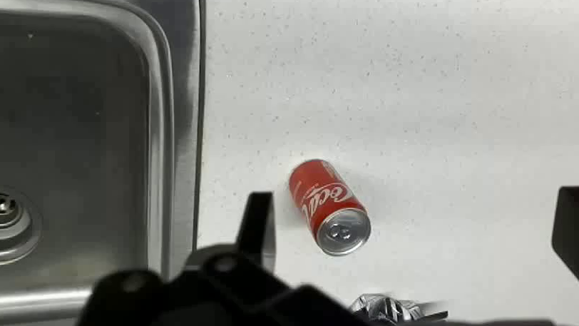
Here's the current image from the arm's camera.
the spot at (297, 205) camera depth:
53.9cm
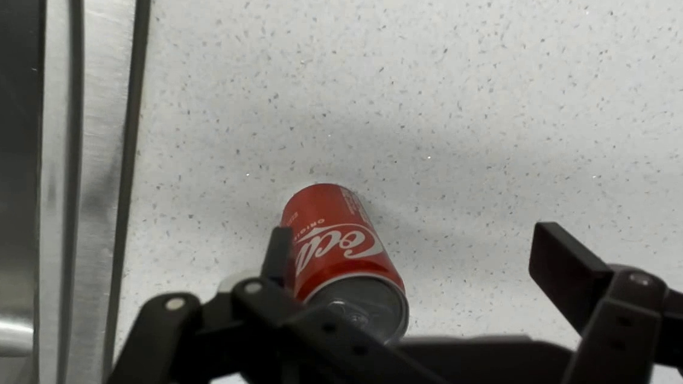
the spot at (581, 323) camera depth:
13.3cm
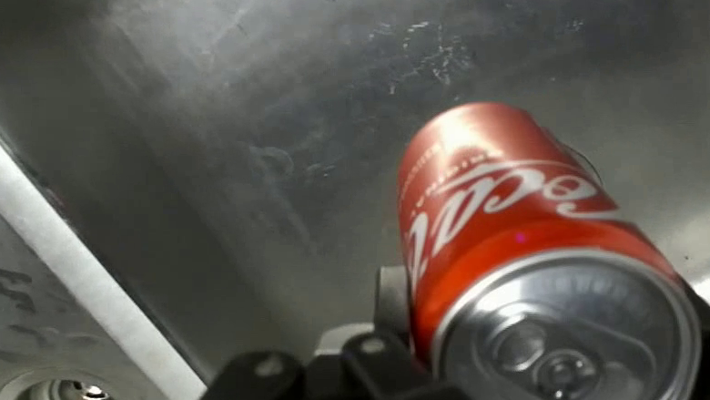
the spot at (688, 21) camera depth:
37.7cm
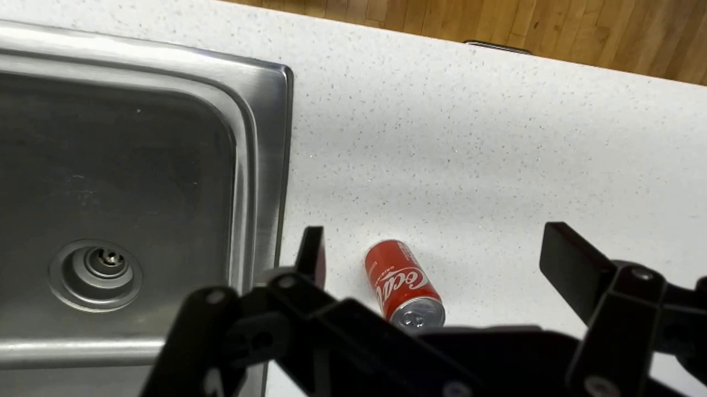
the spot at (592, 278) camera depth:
12.8cm
